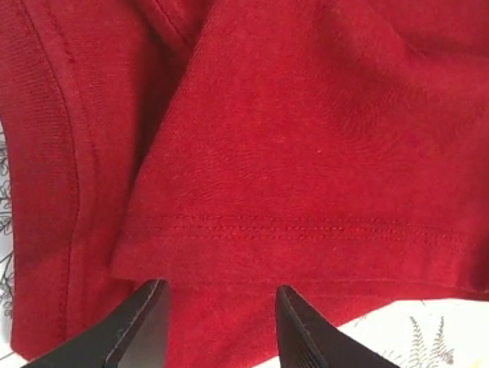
- the red cloth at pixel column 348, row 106 left/right of gripper: right
- fingers to the red cloth forward along the gripper's pointing direction (meters): 0.071
